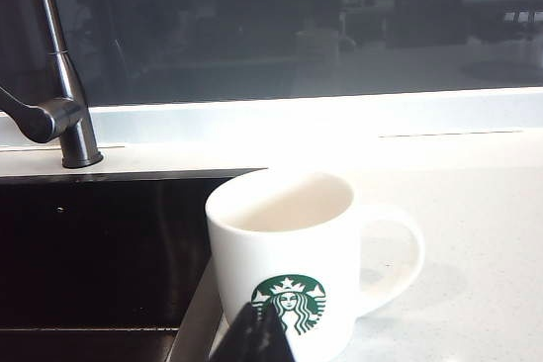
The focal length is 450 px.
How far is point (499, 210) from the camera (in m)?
0.406
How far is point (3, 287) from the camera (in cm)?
36.9
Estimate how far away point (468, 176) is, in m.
0.480
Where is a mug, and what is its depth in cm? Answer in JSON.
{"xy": [288, 258], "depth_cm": 22.3}
